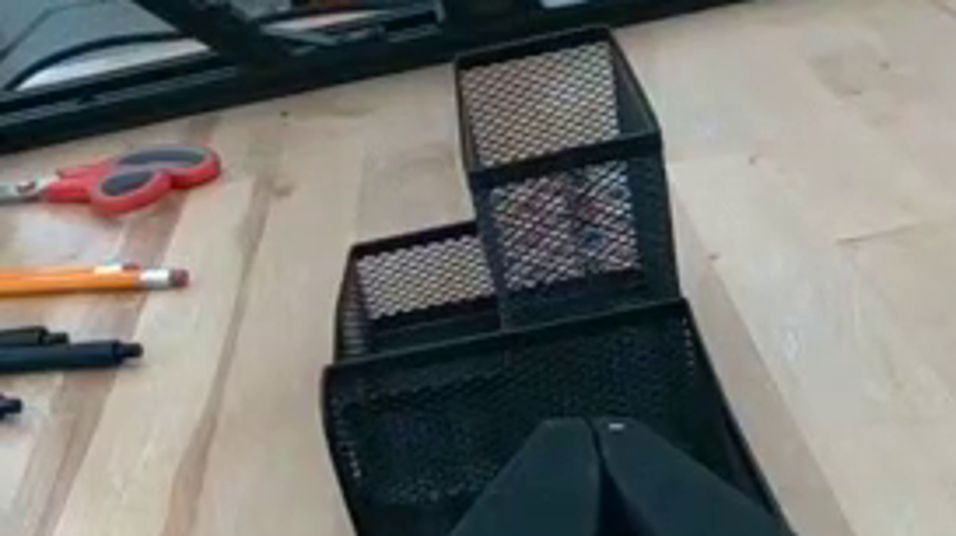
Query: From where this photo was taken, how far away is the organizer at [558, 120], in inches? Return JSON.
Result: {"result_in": 12.9}
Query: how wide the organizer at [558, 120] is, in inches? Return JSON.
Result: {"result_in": 1.9}
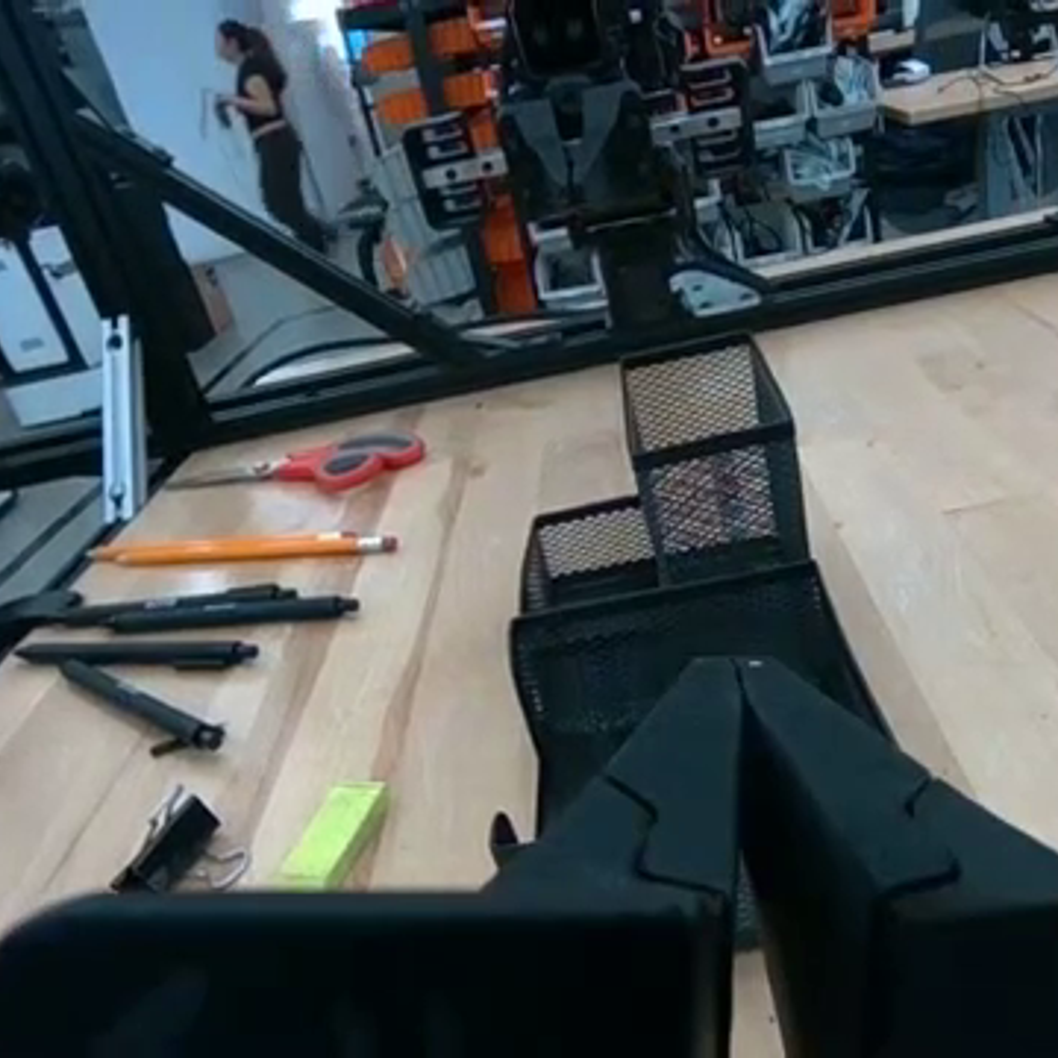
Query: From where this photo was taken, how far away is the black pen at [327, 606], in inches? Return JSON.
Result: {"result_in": 17.4}
